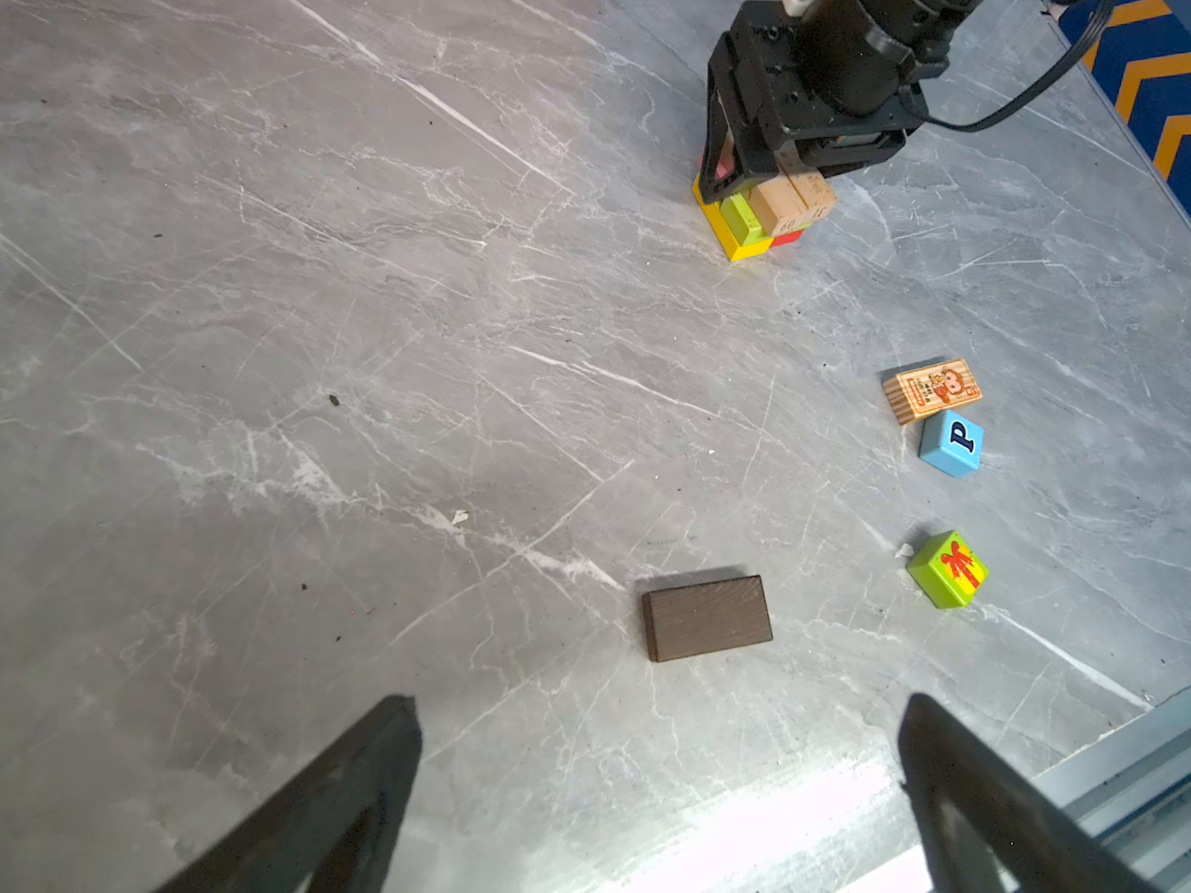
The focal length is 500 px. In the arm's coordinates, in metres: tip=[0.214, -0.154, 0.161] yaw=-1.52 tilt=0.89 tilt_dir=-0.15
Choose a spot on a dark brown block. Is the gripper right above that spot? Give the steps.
Dark brown block: at (708, 616)
Where the gripper would land: (574, 692)
Error right in the picture ≈ 0.061 m
Error up in the picture ≈ 0.030 m
Picture right, in the arm's axes = (cos(yaw), sin(yaw)) = (cos(-1.52), sin(-1.52)) = (0.051, -0.999)
Picture up, in the arm's axes = (-sin(yaw), cos(yaw)) = (0.999, 0.051)
Move = error right × picture right + error up × picture up = 0.061 × (0.051, -0.999) + 0.030 × (0.999, 0.051) = (0.033, -0.059) m
New position = tip + move = (0.214, -0.154) + (0.033, -0.059) = (0.247, -0.213) m
Length of the move = √(0.033² + (-0.059)²) = 0.068 m
Lined up (within 0.02 m)? 0.068 ≥ 0.02, so no
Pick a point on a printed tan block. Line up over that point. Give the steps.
Printed tan block: at (933, 391)
Where the gripper would land: (574, 692)
Error right in the picture ≈ 0.217 m
Error up in the picture ≈ 0.160 m
Picture right, in the arm's axes = (cos(yaw), sin(yaw)) = (cos(-1.52), sin(-1.52)) = (0.051, -0.999)
Picture up, in the arm's axes = (-sin(yaw), cos(yaw)) = (0.999, 0.051)
Move = error right × picture right + error up × picture up = 0.217 × (0.051, -0.999) + 0.160 × (0.999, 0.051) = (0.171, -0.209) m
New position = tip + move = (0.214, -0.154) + (0.171, -0.209) = (0.385, -0.363) m
Length of the move = √(0.171² + (-0.209)²) = 0.270 m
Lined up before the move (within 0.02 m)? 0.270 ≥ 0.02, so no
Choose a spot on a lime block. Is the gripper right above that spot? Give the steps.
Lime block: at (739, 216)
Where the gripper would land: (574, 692)
Error right in the picture ≈ 0.085 m
Error up in the picture ≈ 0.254 m
Picture right, in the arm's axes = (cos(yaw), sin(yaw)) = (cos(-1.52), sin(-1.52)) = (0.051, -0.999)
Picture up, in the arm's axes = (-sin(yaw), cos(yaw)) = (0.999, 0.051)
Move = error right × picture right + error up × picture up = 0.085 × (0.051, -0.999) + 0.254 × (0.999, 0.051) = (0.258, -0.072) m
New position = tip + move = (0.214, -0.154) + (0.258, -0.072) = (0.472, -0.226) m
Length of the move = √(0.258² + (-0.072)²) = 0.268 m
Lined up (within 0.02 m)? 0.268 ≥ 0.02, so no
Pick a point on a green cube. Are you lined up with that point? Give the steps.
Green cube: at (947, 568)
Where the gripper would land: (574, 692)
Error right in the picture ≈ 0.198 m
Error up in the picture ≈ 0.055 m
Picture right, in the arm's axes = (cos(yaw), sin(yaw)) = (cos(-1.52), sin(-1.52)) = (0.051, -0.999)
Picture up, in the arm's axes = (-sin(yaw), cos(yaw)) = (0.999, 0.051)
Move = error right × picture right + error up × picture up = 0.198 × (0.051, -0.999) + 0.055 × (0.999, 0.051) = (0.065, -0.195) m
New position = tip + move = (0.214, -0.154) + (0.065, -0.195) = (0.279, -0.349) m
Length of the move = √(0.065² + (-0.195)²) = 0.206 m
Lined up (within 0.02 m)? 0.206 ≥ 0.02, so no
